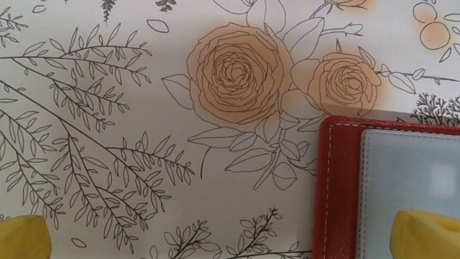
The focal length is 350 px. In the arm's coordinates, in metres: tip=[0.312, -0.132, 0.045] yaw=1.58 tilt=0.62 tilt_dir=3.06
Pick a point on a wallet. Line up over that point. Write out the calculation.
Wallet: pixel (382, 168)
Spot straight below the gripper: (214, 211)
Error right in the picture ≈ 0.059 m
Error up in the picture ≈ 0.015 m
Picture right, in the arm's axes = (cos(yaw), sin(yaw)) = (cos(1.58), sin(1.58)) = (-0.009, 1.000)
Picture up, in the arm's axes = (-sin(yaw), cos(yaw)) = (-1.000, -0.009)
Move = error right · picture right + error up · picture up = 0.059 · (-0.009, 1.000) + 0.015 · (-1.000, -0.009) = (-0.016, 0.059) m
New position = tip + move = (0.312, -0.132) + (-0.016, 0.059) = (0.296, -0.073) m
Distance to move = √((-0.016)² + 0.059²) = 0.061 m
Lined up before the move (within 0.02 m)? 0.061 ≥ 0.02, so no
